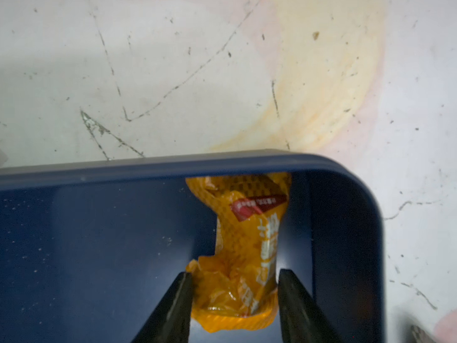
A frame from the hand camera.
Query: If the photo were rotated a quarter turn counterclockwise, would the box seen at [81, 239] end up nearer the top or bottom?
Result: bottom
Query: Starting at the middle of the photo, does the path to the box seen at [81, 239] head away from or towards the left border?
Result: towards
